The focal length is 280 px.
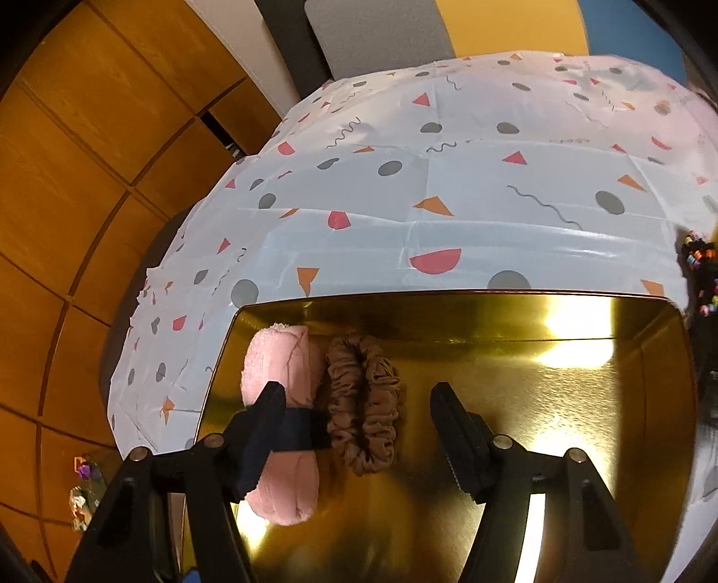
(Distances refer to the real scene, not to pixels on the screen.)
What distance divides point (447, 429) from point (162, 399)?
0.335 metres

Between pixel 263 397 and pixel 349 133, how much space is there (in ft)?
1.241

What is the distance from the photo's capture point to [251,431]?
0.258 ft

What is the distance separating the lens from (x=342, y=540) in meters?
0.127

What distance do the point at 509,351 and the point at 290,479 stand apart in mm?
140

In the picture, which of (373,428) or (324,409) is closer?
(373,428)

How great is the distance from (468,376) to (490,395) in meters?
0.018

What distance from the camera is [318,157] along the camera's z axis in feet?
1.100

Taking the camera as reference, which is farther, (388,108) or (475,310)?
(388,108)

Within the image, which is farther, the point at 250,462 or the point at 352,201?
the point at 352,201

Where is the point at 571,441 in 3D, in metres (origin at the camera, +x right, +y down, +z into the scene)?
(0.114, 0.068, 0.101)

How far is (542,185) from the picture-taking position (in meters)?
0.179

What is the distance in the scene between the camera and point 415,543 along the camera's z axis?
111mm

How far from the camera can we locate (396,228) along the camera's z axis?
8.41 inches

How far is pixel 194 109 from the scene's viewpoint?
0.678 m

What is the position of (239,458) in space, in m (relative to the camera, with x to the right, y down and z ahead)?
(-0.034, 0.043, 0.067)

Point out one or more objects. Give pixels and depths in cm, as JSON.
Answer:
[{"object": "gold tray", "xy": [561, 404], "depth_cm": 11.3}, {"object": "pink rolled towel", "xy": [283, 372], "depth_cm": 15.4}, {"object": "brown scrunchie", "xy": [364, 404], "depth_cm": 14.6}]

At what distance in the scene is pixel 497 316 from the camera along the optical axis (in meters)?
0.125
